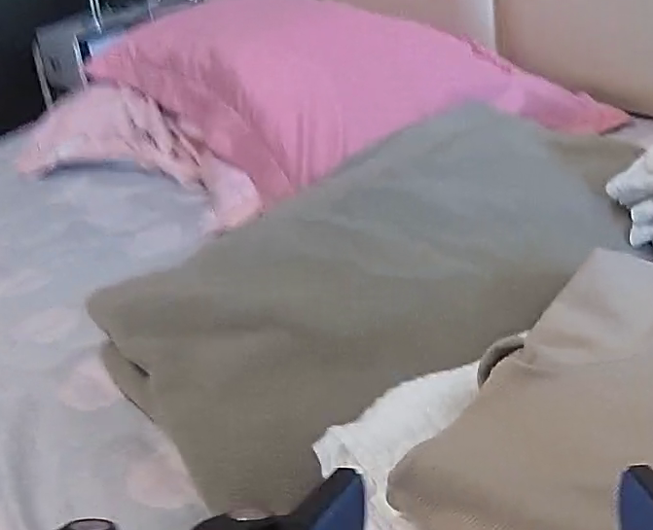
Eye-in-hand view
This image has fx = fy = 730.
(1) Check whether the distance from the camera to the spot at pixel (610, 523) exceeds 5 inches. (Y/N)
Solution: Y
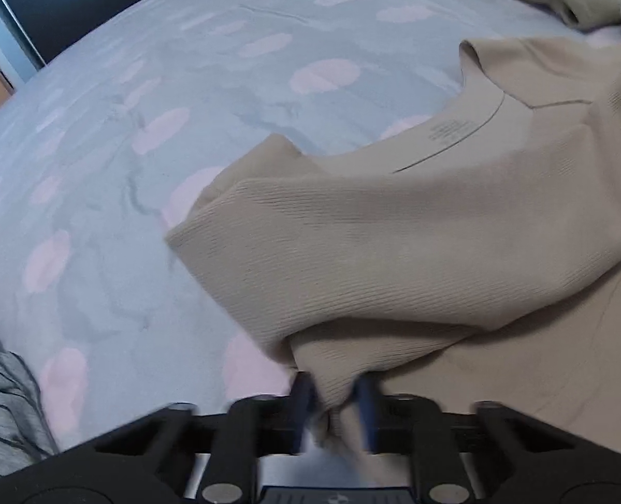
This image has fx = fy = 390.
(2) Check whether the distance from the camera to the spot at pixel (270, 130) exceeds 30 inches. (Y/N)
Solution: N
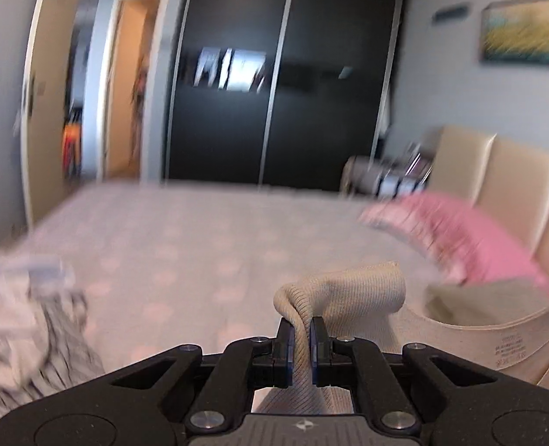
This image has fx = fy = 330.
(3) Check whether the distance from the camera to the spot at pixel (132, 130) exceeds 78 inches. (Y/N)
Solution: Y
